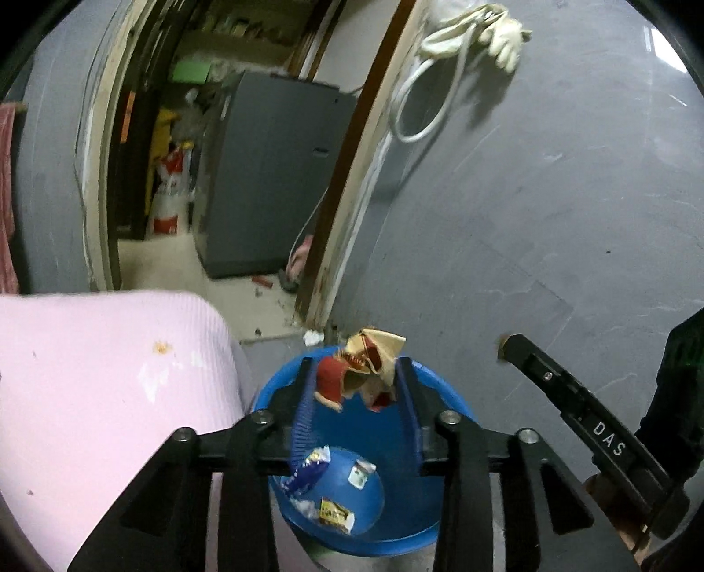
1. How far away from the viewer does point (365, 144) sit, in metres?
Around 0.679 m
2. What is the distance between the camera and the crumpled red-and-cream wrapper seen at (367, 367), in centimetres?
Around 12.4 cm
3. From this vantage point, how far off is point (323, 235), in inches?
Around 34.3 in
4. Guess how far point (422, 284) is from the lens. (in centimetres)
Around 74.3 cm
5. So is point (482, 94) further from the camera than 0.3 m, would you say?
Yes
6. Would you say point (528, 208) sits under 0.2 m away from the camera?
No
